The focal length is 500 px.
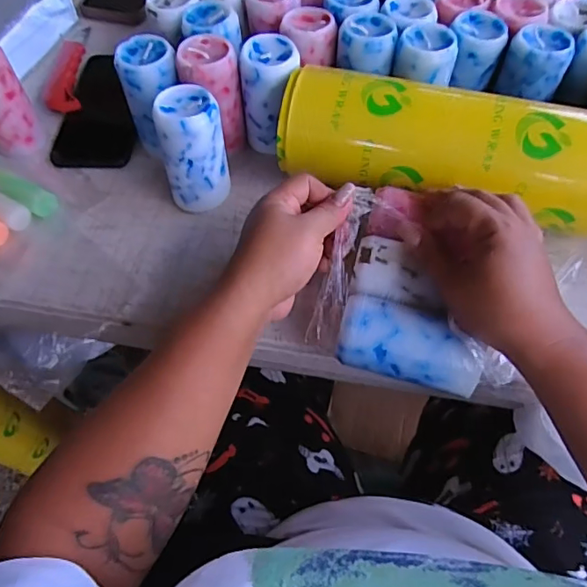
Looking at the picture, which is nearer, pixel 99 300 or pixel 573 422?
pixel 573 422

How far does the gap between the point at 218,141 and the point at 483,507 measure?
0.384 m

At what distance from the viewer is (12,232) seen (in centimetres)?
43.2

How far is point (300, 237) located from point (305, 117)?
0.127 metres

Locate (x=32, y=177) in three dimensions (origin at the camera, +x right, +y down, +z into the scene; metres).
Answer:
(-0.246, -0.109, 0.473)

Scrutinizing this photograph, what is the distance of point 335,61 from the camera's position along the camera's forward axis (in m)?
0.454

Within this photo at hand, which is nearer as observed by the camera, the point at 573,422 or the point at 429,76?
the point at 573,422

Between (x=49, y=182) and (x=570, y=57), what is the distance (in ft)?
1.536

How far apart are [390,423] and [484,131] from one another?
602 mm

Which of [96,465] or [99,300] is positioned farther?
[99,300]

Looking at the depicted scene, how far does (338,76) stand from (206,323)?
8.99 inches

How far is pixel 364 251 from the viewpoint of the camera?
361 mm

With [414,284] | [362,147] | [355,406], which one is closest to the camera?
[414,284]

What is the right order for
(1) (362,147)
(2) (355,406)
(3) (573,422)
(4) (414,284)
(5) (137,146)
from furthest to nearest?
(2) (355,406)
(5) (137,146)
(1) (362,147)
(4) (414,284)
(3) (573,422)

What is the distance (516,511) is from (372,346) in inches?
8.90

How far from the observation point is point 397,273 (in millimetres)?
351

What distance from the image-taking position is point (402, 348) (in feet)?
1.069

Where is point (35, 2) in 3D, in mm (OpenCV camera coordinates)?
(-275, -311, 538)

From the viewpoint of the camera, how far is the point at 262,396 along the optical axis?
525mm

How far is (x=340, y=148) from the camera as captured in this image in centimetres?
40.0

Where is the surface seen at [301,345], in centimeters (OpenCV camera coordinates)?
(0.6, 4.0, 38.9)

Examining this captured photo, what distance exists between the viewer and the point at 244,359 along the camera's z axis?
1.084ft

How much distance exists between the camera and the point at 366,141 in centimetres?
39.3
